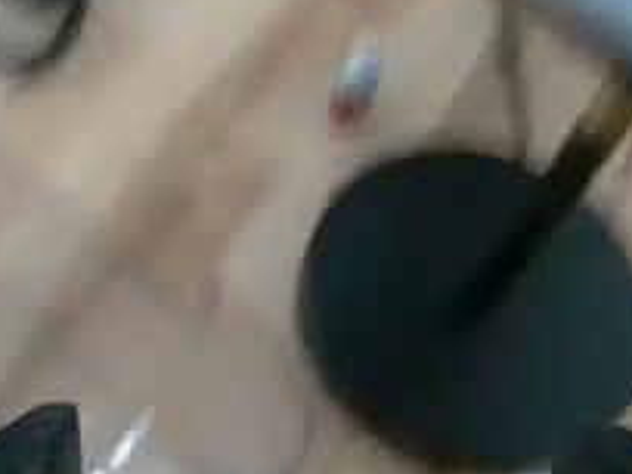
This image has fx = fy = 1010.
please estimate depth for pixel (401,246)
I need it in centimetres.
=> It's about 43.0 centimetres away.
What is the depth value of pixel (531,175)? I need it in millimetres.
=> It's about 463 millimetres away.
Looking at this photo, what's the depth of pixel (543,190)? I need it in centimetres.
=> Depth: 35.8 centimetres.
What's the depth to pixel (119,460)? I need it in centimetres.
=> 38.8 centimetres, roughly.
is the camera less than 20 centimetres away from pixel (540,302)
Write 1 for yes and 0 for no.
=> 0
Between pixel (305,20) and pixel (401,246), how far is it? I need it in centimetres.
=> Estimated: 14.9 centimetres.
